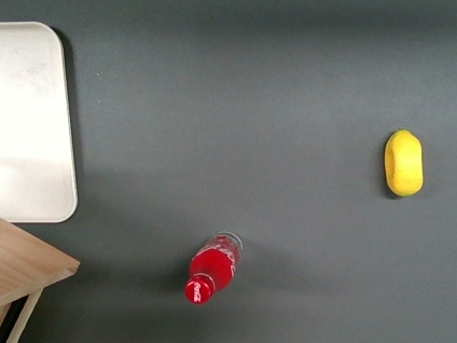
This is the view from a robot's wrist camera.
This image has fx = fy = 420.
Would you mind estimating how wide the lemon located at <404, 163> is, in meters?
~0.052 meters
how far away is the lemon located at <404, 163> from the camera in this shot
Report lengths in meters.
~0.528 meters
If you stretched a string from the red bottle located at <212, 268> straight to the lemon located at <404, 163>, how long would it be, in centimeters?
~27.5 centimeters
